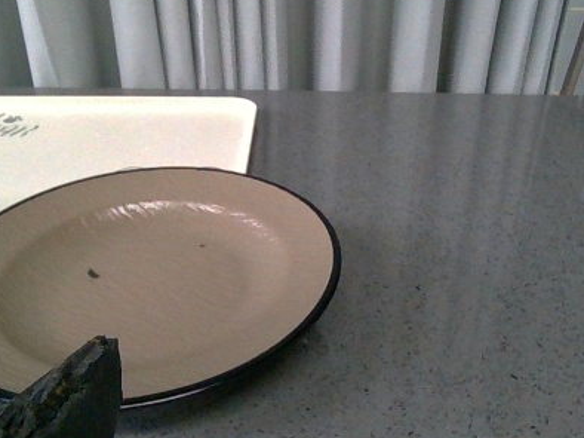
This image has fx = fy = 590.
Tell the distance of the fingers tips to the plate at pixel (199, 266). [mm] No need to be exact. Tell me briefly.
The plate at pixel (199, 266) is 280 mm away.
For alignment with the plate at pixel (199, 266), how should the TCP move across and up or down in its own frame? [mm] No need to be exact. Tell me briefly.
You'd move 72 mm left and 140 mm down.
